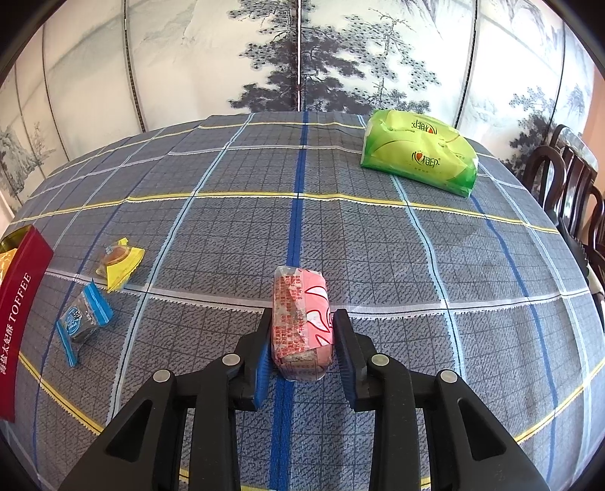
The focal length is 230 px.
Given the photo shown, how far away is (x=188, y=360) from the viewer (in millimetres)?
110

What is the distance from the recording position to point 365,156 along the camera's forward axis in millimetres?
230

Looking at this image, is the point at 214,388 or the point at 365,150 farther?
the point at 365,150

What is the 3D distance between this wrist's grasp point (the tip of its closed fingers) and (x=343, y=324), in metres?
0.034

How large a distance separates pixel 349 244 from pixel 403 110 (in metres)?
0.575

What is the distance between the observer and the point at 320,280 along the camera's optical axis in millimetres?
112

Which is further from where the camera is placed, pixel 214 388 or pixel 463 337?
pixel 463 337

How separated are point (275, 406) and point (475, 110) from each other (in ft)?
2.814

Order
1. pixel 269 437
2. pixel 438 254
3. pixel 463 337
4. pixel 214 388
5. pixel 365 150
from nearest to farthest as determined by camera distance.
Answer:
1. pixel 214 388
2. pixel 269 437
3. pixel 463 337
4. pixel 438 254
5. pixel 365 150

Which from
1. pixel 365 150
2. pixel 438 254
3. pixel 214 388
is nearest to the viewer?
pixel 214 388

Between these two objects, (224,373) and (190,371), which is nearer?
(224,373)

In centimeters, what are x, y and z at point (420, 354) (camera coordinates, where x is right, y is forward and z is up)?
(6.8, 11.4, -5.7)

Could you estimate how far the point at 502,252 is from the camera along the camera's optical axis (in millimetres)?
166

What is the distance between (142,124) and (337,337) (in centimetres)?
80.4

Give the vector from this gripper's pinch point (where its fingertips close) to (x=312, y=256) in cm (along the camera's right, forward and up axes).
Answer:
(0.5, 3.1, 3.6)

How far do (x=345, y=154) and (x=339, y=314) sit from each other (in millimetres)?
221

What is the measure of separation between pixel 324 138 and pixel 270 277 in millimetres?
239

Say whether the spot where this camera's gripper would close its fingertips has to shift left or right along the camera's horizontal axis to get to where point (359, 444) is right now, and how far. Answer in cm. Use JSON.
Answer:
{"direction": "right", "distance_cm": 2.6}

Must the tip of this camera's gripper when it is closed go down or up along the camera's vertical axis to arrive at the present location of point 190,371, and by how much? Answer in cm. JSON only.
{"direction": "down", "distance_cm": 2.7}

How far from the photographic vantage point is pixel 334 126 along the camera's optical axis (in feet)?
1.082

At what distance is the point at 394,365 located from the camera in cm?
7.1

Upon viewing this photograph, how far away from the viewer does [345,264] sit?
0.155 meters

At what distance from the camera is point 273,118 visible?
0.363 m

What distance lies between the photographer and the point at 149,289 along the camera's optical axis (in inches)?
5.46

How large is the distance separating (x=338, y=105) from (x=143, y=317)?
23.64 inches

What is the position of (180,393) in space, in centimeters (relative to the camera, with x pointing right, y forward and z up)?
(-4.2, 6.1, -4.7)

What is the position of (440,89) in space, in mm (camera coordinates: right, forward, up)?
(386, 442, 470)
